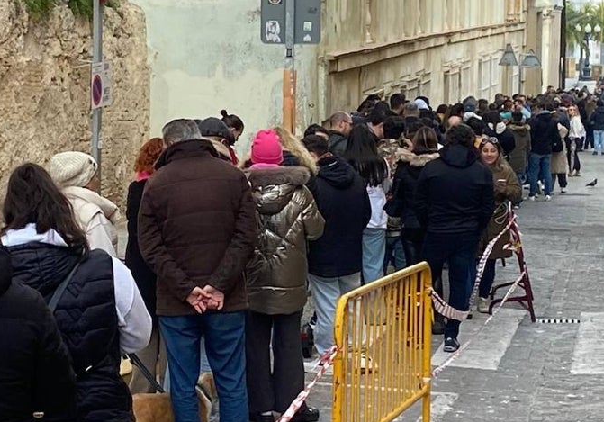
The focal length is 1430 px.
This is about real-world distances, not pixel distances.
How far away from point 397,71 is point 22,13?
13393 millimetres

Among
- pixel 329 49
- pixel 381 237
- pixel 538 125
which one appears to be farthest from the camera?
pixel 538 125

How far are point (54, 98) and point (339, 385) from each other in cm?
965

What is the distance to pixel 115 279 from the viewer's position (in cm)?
510

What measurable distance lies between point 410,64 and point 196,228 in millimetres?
22215

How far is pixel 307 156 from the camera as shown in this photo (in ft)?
30.3

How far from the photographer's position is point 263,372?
826cm

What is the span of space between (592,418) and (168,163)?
12.0ft

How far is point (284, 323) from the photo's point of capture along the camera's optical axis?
821 cm

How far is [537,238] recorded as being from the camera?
20704mm

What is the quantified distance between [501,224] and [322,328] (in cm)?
382

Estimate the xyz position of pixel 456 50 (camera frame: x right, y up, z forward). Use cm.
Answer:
(380, 394, 3539)

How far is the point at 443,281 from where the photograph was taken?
49.3ft

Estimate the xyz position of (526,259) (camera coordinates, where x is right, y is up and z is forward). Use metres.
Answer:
(2.81, -0.61, 18.16)

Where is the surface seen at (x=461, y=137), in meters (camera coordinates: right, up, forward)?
(1.27, 0.59, 11.49)

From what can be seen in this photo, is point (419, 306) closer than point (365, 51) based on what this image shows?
Yes

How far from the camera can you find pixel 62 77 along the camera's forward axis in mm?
15935

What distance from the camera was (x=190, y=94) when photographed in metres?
19.8

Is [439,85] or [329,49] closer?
[329,49]

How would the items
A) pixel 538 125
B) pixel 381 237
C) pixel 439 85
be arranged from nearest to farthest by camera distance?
pixel 381 237
pixel 538 125
pixel 439 85

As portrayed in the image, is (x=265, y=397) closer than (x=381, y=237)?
Yes

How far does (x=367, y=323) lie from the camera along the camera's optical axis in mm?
7652

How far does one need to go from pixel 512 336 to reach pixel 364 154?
2436 mm
